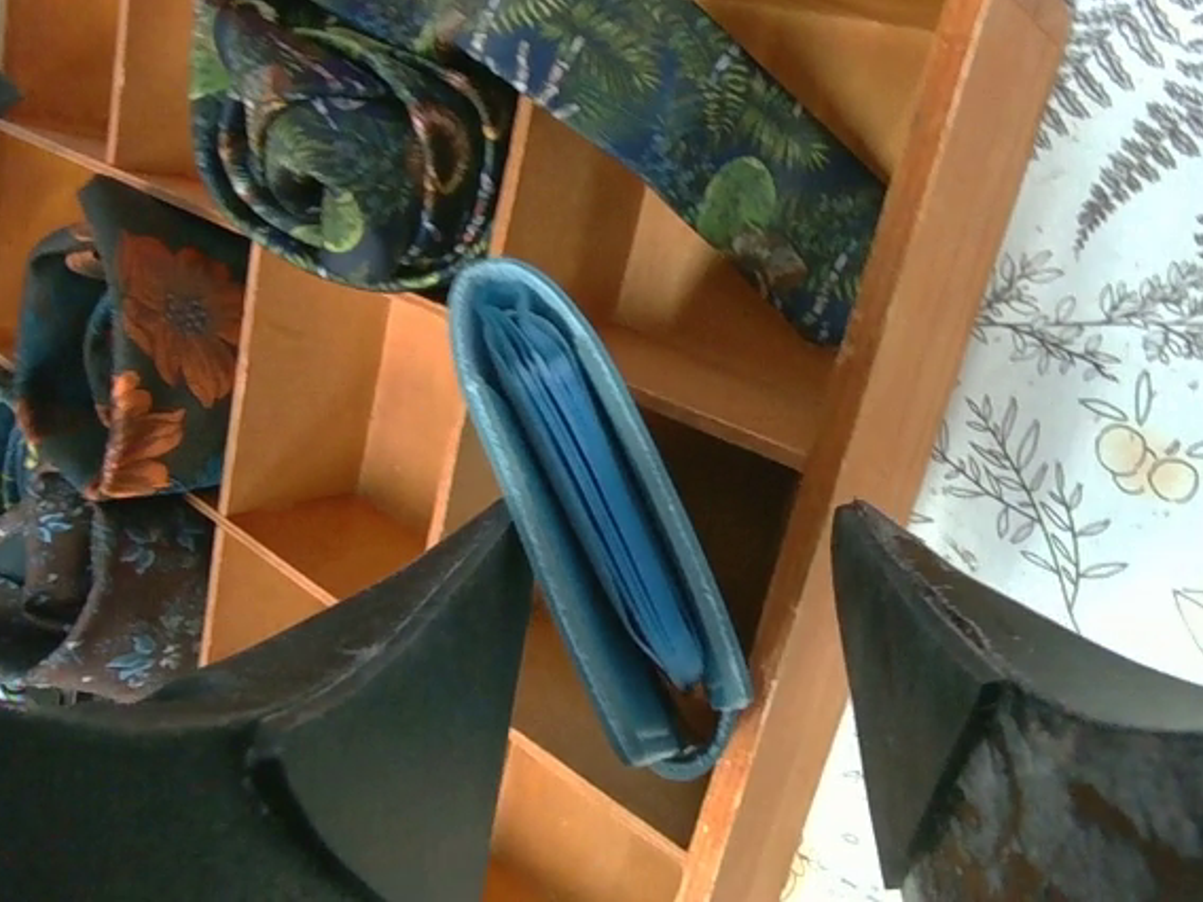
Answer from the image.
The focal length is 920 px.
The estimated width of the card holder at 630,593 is 2.3 cm.
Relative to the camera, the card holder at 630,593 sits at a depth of 13.6 cm.
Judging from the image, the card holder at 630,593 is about 9.3 cm long.
